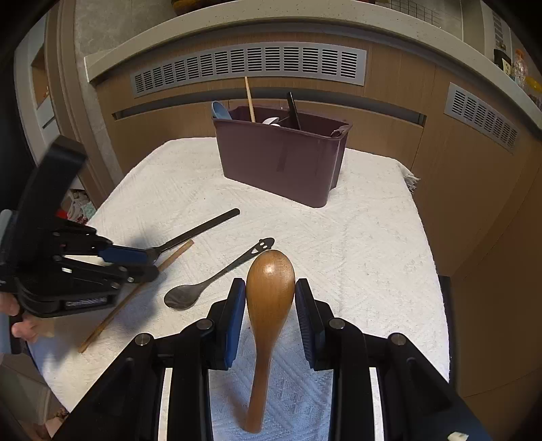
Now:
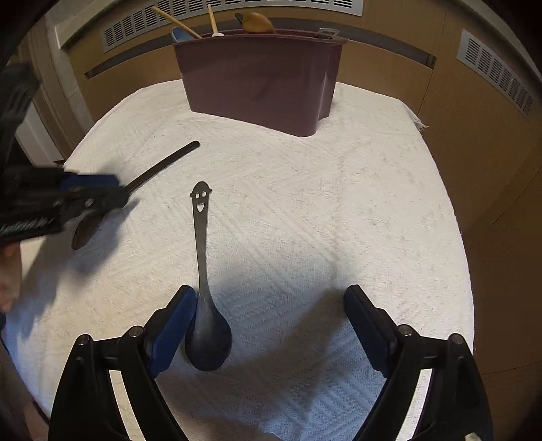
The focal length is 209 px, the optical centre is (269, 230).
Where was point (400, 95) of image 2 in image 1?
[396, 154]
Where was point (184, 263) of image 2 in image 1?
hidden
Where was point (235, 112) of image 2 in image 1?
[264, 184]
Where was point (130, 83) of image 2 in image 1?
[158, 132]
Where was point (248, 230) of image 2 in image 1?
hidden
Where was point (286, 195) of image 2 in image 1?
[307, 256]
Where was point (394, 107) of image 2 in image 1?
[389, 169]
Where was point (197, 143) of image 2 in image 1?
[237, 210]
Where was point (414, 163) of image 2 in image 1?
[402, 222]
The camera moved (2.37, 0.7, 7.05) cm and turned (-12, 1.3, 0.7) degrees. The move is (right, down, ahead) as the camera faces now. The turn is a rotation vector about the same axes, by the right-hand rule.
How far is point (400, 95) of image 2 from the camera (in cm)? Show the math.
Same point in image 1: (396, 154)
Lens distortion: too large to triangulate
Depth by eye ≈ 27.7 cm
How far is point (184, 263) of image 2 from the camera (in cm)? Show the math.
Same point in image 1: hidden, so can't triangulate
Depth by eye ≈ 12.7 cm
